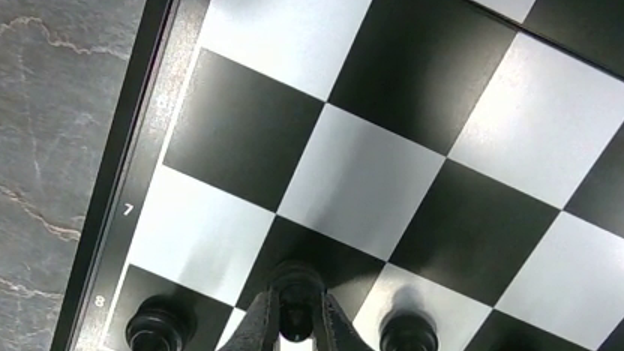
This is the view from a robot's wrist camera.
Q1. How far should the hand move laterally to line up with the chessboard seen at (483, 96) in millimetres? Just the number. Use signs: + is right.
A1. 43

